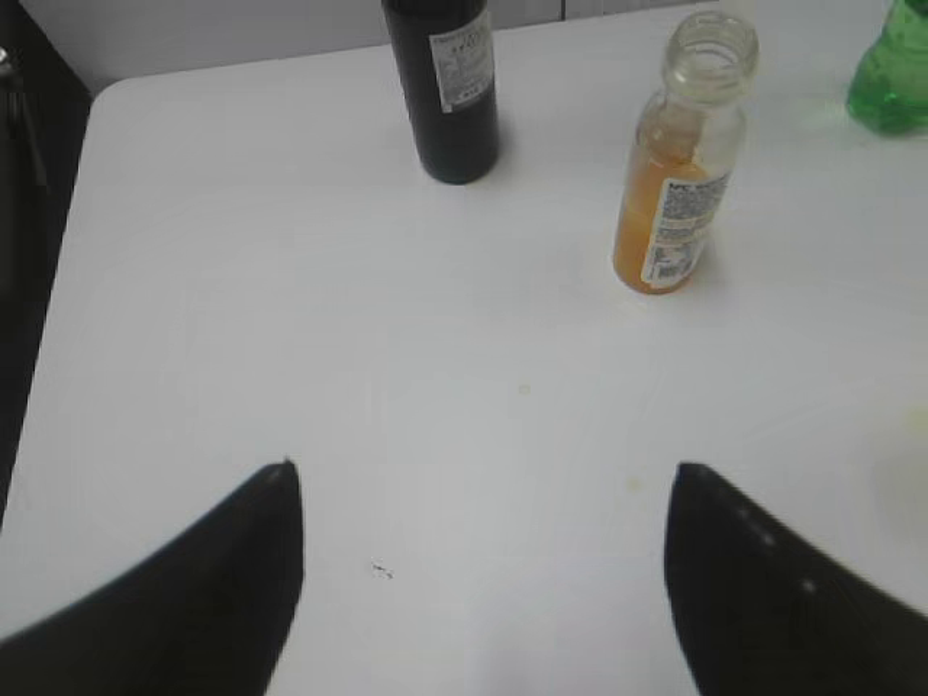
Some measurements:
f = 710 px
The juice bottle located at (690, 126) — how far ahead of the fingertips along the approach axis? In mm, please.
225mm

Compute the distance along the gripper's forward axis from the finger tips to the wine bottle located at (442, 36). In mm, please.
315mm

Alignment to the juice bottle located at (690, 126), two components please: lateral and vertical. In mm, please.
right by 94mm, up by 45mm

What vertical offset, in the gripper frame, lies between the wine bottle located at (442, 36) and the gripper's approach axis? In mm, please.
up by 84mm

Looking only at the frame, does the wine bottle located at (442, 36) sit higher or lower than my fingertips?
higher

